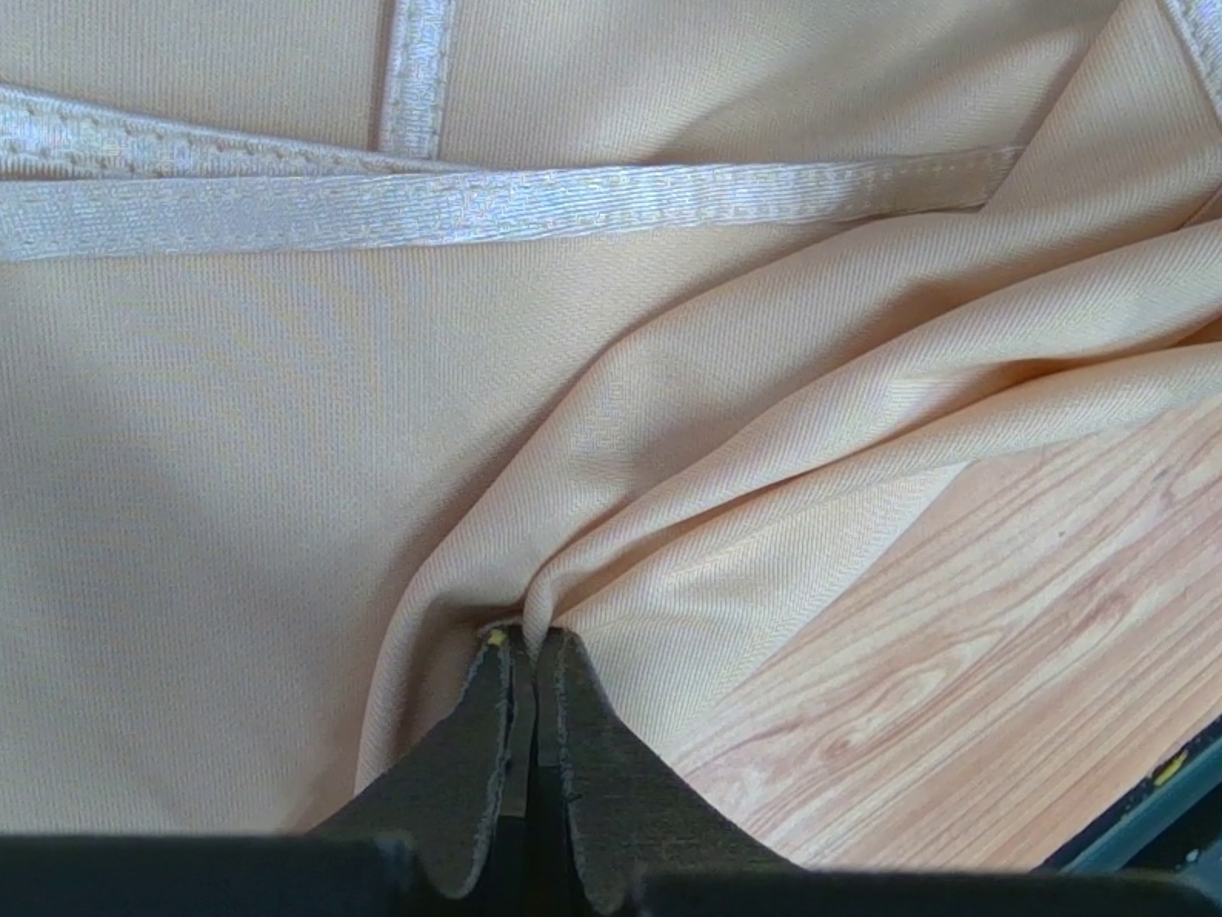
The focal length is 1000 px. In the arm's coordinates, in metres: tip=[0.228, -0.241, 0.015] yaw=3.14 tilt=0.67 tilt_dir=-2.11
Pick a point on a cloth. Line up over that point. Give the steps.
Cloth: pixel (544, 582)
Going straight down, the gripper lands at: (511, 630)
Offset right in the image: about 0.000 m
Offset up in the image: about 0.012 m
Image right, in the arm's axes = (cos(yaw), sin(yaw)) = (cos(3.14), sin(3.14)) = (-1.000, 0.002)
Image up, in the arm's axes = (-sin(yaw), cos(yaw)) = (-0.002, -1.000)
Move = offset right * image right + offset up * image up = 0.000 * (-1.000, 0.002) + 0.012 * (-0.002, -1.000) = (0.000, -0.012) m
Goal = tip + move = (0.228, -0.241) + (0.000, -0.012) = (0.228, -0.253) m
Length of the move = sqrt(0.000^2 + (-0.012)^2) = 0.012 m
Lined up before moving (within 0.02 m)? 0.012 < 0.02, so yes
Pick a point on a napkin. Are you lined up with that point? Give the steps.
Napkin: pixel (119, 428)
Going straight down, the gripper lands at: (511, 630)
Offset right in the image: about -0.054 m
Offset up in the image: about 0.036 m
Image right, in the arm's axes = (cos(yaw), sin(yaw)) = (cos(3.14), sin(3.14)) = (-1.000, 0.002)
Image up, in the arm's axes = (-sin(yaw), cos(yaw)) = (-0.002, -1.000)
Move = offset right * image right + offset up * image up = -0.054 * (-1.000, 0.002) + 0.036 * (-0.002, -1.000) = (0.054, -0.036) m
Goal = tip + move = (0.228, -0.241) + (0.054, -0.036) = (0.282, -0.277) m
Length of the move = sqrt(0.054^2 + (-0.036)^2) = 0.065 m
Lined up (within 0.02 m)? 0.065 >= 0.02, so no
